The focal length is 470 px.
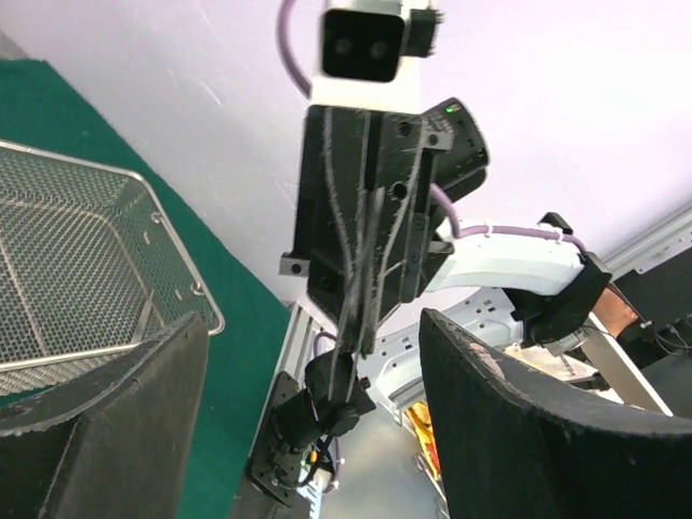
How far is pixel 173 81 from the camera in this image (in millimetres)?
743

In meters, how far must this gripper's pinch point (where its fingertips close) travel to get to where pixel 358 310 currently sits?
0.045

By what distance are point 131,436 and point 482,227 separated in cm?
39.7

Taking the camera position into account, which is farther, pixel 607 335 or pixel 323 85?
pixel 607 335

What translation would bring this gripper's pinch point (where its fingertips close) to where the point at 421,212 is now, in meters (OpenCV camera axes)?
(0.052, -0.045, 0.110)

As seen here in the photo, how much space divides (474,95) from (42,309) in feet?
2.114

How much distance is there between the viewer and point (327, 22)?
0.229m

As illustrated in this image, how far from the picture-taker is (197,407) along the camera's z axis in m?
0.132

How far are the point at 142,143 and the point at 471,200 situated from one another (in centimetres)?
56.9

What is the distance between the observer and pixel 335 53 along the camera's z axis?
0.240 meters

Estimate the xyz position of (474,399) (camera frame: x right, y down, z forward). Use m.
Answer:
(0.026, 0.029, 0.097)

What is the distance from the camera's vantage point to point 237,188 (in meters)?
0.809

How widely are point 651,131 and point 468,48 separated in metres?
0.311

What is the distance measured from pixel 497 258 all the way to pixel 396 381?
0.200 meters

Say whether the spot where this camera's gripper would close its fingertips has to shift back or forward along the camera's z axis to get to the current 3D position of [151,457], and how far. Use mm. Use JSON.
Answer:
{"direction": "back", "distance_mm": 55}

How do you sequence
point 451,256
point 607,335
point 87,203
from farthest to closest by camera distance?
point 607,335 > point 87,203 > point 451,256

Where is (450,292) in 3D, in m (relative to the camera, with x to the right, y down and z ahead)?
(0.185, 0.059, 0.850)

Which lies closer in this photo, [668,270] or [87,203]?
[87,203]

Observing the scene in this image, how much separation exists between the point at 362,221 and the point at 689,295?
0.926 metres

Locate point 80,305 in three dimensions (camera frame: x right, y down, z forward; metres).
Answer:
(-0.283, 0.049, 0.478)

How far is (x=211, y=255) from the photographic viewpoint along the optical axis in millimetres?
763

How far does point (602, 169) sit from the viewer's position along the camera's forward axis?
2.509 ft

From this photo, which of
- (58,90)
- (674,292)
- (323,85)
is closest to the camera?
(323,85)

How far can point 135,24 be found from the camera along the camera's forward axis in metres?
0.711

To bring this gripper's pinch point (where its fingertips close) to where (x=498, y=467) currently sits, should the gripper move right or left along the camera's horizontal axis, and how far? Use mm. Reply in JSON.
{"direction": "right", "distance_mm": 38}

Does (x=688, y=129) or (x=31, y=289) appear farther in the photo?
(x=688, y=129)

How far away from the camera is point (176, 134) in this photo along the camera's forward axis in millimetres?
776
